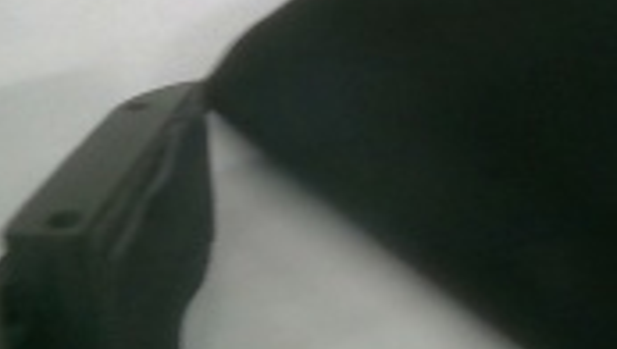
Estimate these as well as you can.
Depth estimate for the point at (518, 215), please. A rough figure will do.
about 10 cm
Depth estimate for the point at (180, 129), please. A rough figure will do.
about 8 cm
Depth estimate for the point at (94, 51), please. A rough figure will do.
about 12 cm
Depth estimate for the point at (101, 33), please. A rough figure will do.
about 13 cm
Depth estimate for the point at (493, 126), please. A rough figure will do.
about 11 cm
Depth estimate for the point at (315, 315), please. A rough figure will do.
about 12 cm
